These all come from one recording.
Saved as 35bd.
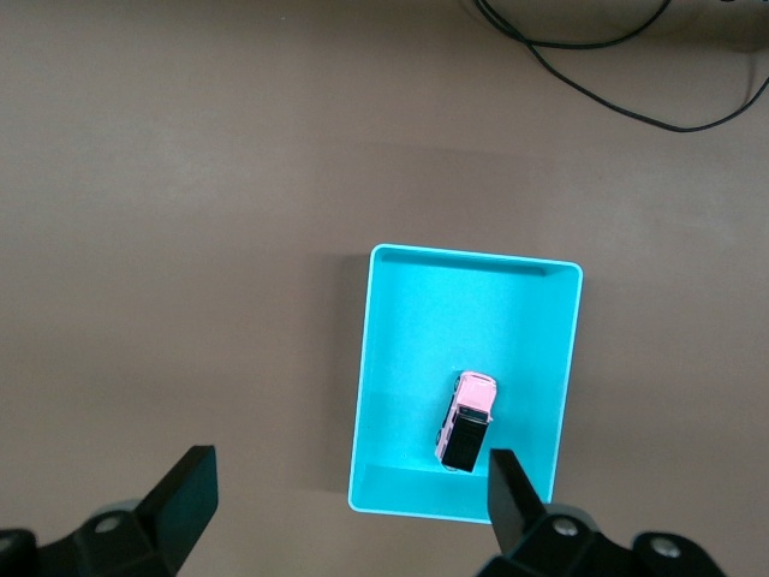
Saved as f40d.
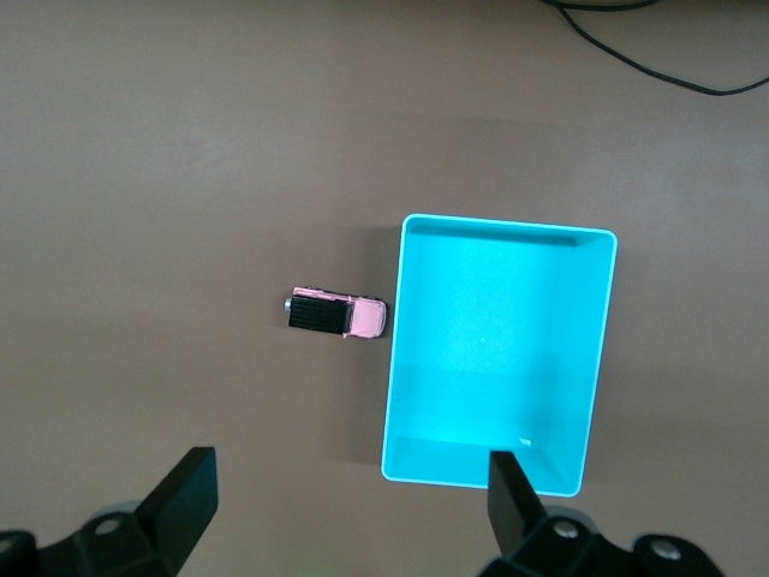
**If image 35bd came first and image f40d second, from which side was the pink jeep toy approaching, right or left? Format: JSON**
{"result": "right"}

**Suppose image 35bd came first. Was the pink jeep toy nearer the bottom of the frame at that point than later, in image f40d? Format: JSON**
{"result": "yes"}

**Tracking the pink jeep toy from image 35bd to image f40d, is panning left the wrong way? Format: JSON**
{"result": "no"}

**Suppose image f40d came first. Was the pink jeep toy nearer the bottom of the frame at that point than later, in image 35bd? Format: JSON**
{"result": "no"}

